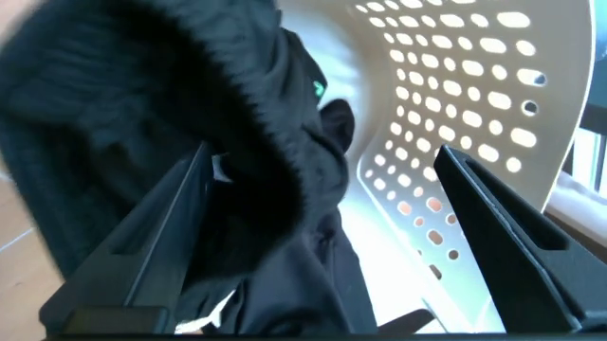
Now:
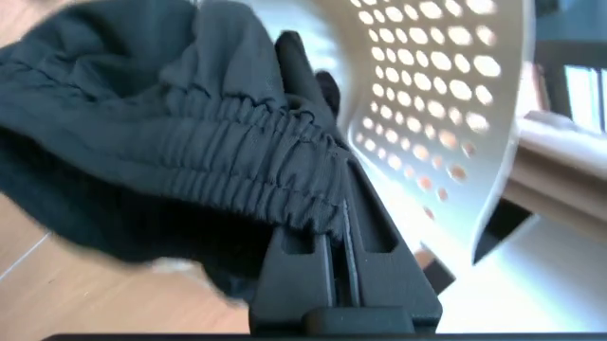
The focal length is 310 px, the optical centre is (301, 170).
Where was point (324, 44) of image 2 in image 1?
[347, 71]
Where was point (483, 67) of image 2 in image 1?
[517, 135]
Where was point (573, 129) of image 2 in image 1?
[580, 190]
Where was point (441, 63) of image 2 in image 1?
[471, 120]
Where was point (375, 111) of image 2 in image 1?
[389, 149]
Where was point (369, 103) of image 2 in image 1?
[384, 140]
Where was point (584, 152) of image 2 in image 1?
[589, 216]
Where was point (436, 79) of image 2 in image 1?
[463, 133]
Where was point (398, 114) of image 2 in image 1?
[415, 157]
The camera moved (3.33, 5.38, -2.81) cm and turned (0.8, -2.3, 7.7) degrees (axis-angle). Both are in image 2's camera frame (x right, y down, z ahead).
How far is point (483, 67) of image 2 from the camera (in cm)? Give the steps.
Same point in image 1: (517, 135)
Lens distortion: small
With the camera's turn undone = (517, 135) rotated by (-0.8, 2.3, -7.7) degrees = (529, 108)
Shift in x = 529 - 483 = 46 px
Pixels from centre = 529 - 301 = 228 px
Depth = (focal length × move right - pixels from centre × move ahead) / shift = (310 × 3.33 - 228 × (-2.81)) / 46 = (1032.3 - (-640.68)) / 46 = 1672.98 / 46 = 36.4 cm
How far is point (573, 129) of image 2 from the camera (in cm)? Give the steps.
Same point in image 1: (580, 190)
Lens distortion: small
With the camera's turn undone = (580, 190) rotated by (-0.8, 2.3, -7.7) degrees = (604, 155)
Shift in x = 604 - 573 = 31 px
Pixels from centre = 604 - 301 = 303 px
Depth = (focal length × move right - pixels from centre × move ahead) / shift = (310 × 3.33 - 303 × (-2.81)) / 31 = (1032.3 - (-851.43)) / 31 = 1883.73 / 31 = 60.8 cm
